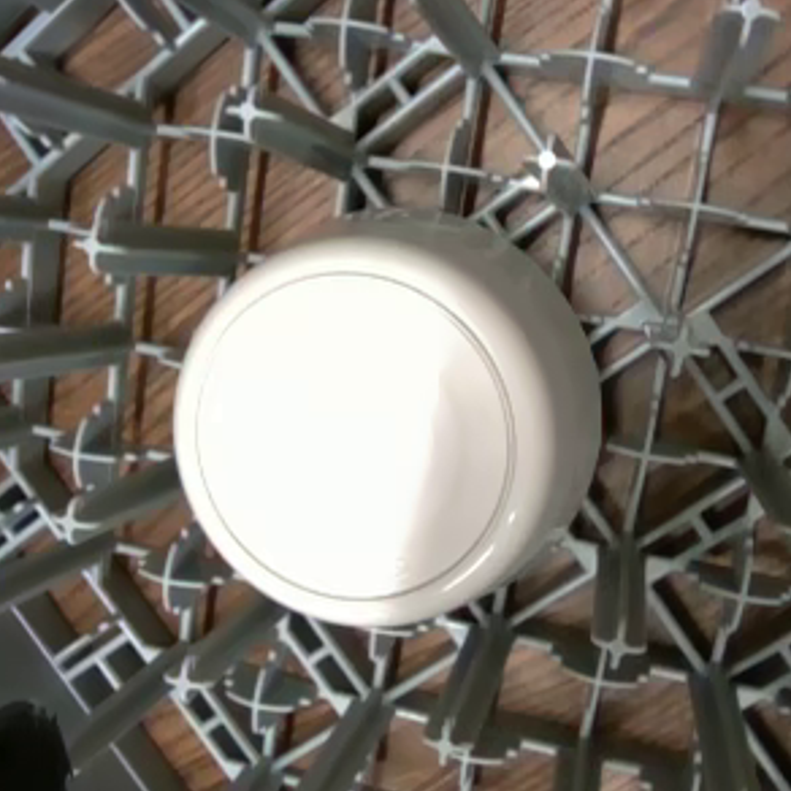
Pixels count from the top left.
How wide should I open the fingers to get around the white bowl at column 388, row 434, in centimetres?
11.6 cm
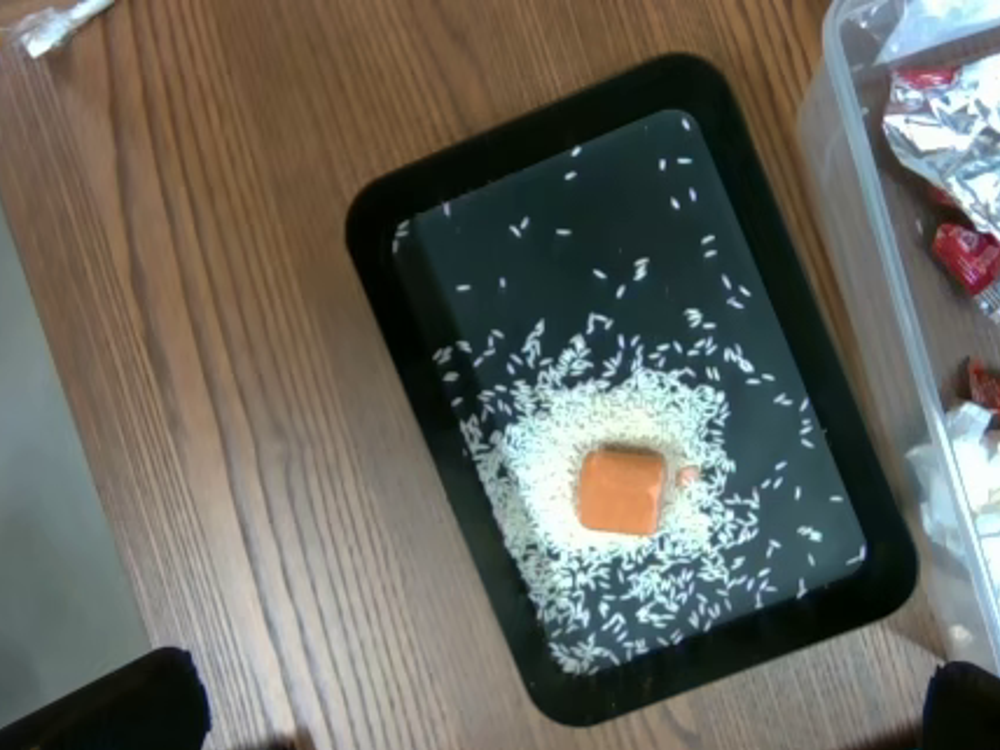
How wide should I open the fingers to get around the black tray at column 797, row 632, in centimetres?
20.2 cm
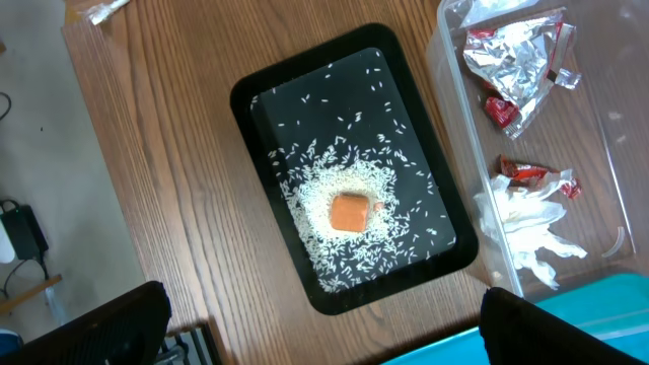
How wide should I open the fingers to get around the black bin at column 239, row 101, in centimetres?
20.1 cm
